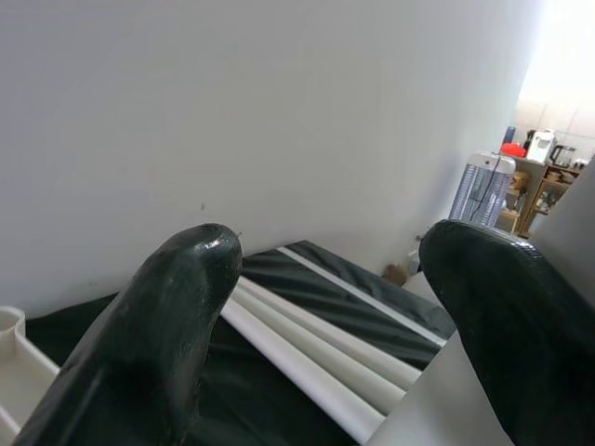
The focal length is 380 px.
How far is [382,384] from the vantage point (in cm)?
48.9

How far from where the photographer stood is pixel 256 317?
581 millimetres

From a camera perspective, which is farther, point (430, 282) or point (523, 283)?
point (430, 282)

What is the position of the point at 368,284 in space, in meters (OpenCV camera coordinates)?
(0.149, 0.141, 0.827)

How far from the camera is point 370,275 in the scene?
856 mm

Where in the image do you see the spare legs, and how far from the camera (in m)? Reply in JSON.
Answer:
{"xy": [315, 349], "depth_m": 0.529}

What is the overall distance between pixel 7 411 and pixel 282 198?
59.9cm

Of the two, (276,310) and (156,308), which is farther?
(276,310)

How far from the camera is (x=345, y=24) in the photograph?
0.806m

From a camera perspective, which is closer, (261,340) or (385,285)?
(261,340)

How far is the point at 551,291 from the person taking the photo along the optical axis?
0.211 ft

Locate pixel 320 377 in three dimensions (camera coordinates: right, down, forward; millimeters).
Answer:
(26, 210, 502)

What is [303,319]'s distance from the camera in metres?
0.586

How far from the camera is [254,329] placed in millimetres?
555

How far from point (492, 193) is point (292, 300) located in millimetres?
1051

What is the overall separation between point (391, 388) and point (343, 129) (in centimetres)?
62.0

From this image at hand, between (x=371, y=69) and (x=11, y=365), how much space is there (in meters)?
0.878

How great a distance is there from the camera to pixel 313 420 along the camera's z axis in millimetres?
449
